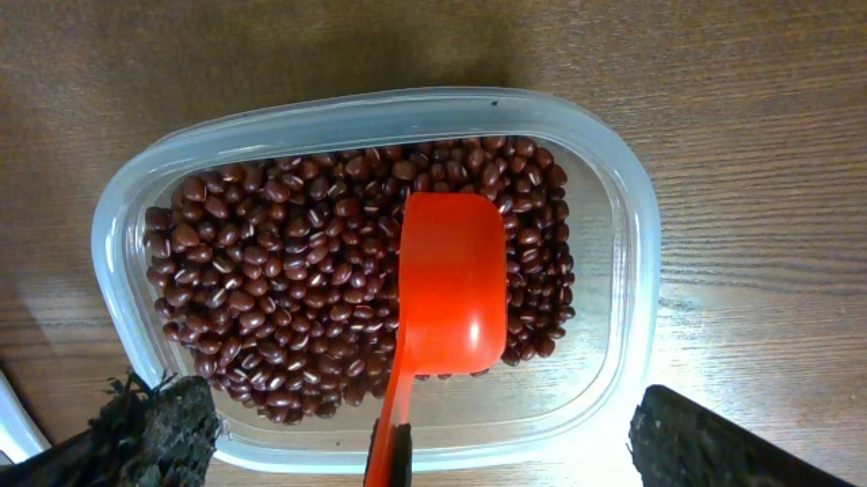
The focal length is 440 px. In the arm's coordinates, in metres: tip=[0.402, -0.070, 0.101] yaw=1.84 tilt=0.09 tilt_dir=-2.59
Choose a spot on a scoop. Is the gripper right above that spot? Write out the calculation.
Scoop: at (453, 238)
Going straight down, the gripper lands at: (432, 330)
Gap right in the picture ≈ 0.006 m
Gap up in the picture ≈ 0.024 m
Picture right, in the arm's axes = (cos(yaw), sin(yaw)) = (cos(1.84), sin(1.84)) = (-0.266, 0.964)
Picture up, in the arm's axes = (-sin(yaw), cos(yaw)) = (-0.964, -0.266)
Move = gap right × picture right + gap up × picture up = 0.006 × (-0.266, 0.964) + 0.024 × (-0.964, -0.266) = (-0.025, -0.001) m
New position = tip + move = (0.402, -0.070) + (-0.025, -0.001) = (0.377, -0.071) m
Length of the move = √((-0.025)² + (-0.001)²) = 0.025 m
Lined up (within 0.02 m)? 0.025 ≥ 0.02, so no
